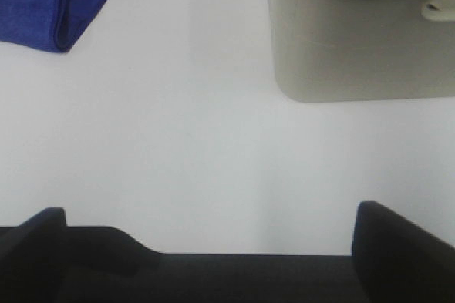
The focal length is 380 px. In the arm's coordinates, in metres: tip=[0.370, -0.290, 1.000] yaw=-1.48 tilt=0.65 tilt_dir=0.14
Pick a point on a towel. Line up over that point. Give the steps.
Towel: at (39, 5)
Spot straight below the gripper: (212, 240)
Error right in the picture ≈ -0.186 m
Error up in the picture ≈ 0.247 m
Picture right, in the arm's axes = (cos(yaw), sin(yaw)) = (cos(-1.48), sin(-1.48)) = (0.091, -0.996)
Picture up, in the arm's axes = (-sin(yaw), cos(yaw)) = (0.996, 0.091)
Move = error right · picture right + error up · picture up = -0.186 · (0.091, -0.996) + 0.247 · (0.996, 0.091) = (0.229, 0.208) m
Target = tip + move = (0.370, -0.290) + (0.229, 0.208) = (0.599, -0.082) m
Length of the move = √(0.229² + 0.208²) = 0.309 m
Lined up already (within 0.02 m)? 0.309 ≥ 0.02, so no
